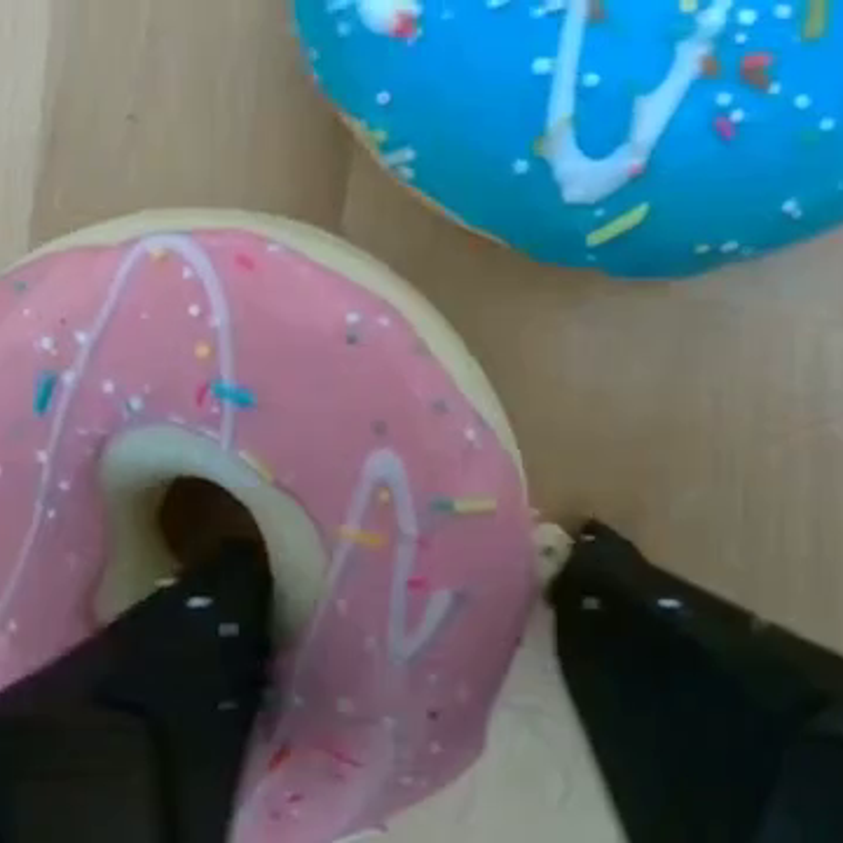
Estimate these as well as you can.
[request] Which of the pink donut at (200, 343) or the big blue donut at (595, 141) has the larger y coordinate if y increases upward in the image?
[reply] the big blue donut
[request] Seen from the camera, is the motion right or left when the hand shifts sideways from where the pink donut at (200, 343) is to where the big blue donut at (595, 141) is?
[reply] right
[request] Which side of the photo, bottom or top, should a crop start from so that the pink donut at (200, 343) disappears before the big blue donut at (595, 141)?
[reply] bottom
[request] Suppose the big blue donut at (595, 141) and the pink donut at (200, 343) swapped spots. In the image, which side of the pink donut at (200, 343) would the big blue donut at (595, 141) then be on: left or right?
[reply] left
